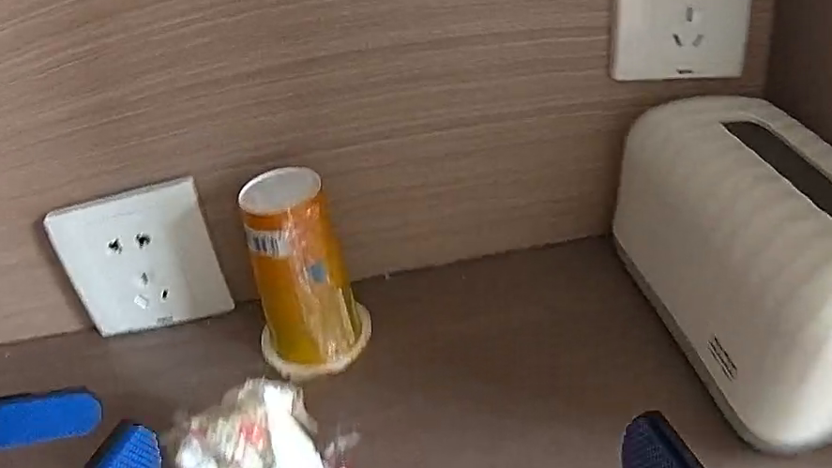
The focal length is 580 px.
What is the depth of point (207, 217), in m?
0.285
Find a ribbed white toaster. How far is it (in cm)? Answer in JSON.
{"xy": [795, 282], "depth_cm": 17.2}
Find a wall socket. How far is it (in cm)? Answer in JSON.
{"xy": [139, 262], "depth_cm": 28.4}
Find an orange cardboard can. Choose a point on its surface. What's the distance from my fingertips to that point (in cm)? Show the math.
Where the fingertips would meet: pixel (395, 425), depth ≈ 12.9 cm
Orange cardboard can: pixel (316, 329), depth ≈ 26.4 cm
Forward = object depth − fingertip depth = 26.4 − 12.9 = 13.5 cm
Right of the fingertips ≈ -3.5 cm
Down from the fingertips ≈ -0.7 cm
Total distance = √(forward² + right² + down²) = √(13.5² + (-3.5)² + (-0.7)²) = 14.0 cm
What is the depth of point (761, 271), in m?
0.188
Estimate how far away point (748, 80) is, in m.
0.275
